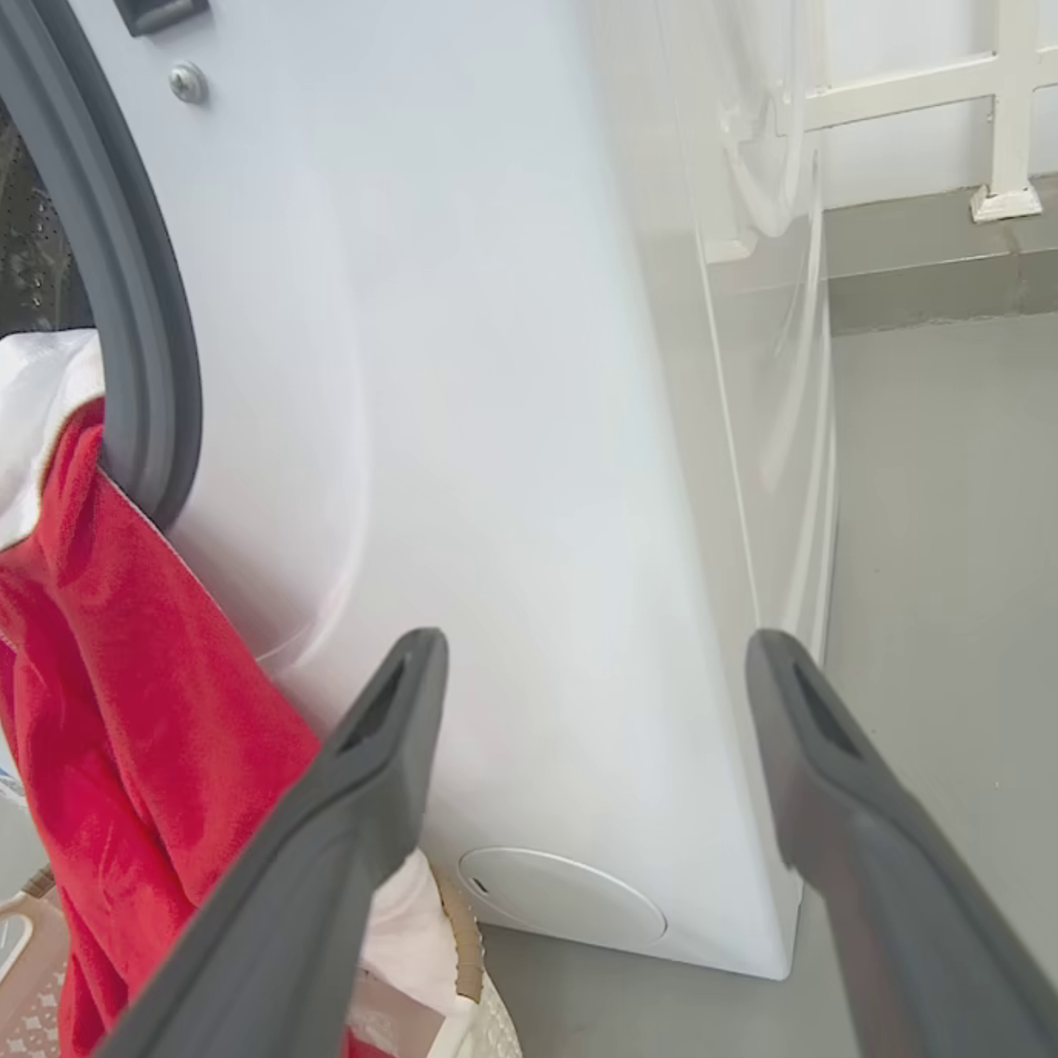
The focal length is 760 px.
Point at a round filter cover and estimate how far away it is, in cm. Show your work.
Pixel: (558, 898)
Edge pixels: (458, 872), (666, 923)
Span in the image = √((666 - 458)² + (923 - 872)²) = 214 px
Physical span ≈ 10.9 cm
Depth = focal length · physical span / span in the image = 760 · 10.9 / 214 = 38.7 cm
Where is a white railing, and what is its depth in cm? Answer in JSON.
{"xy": [1004, 99], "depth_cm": 83.9}
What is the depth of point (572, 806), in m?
0.315
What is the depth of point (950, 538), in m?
0.620
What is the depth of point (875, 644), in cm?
55.7
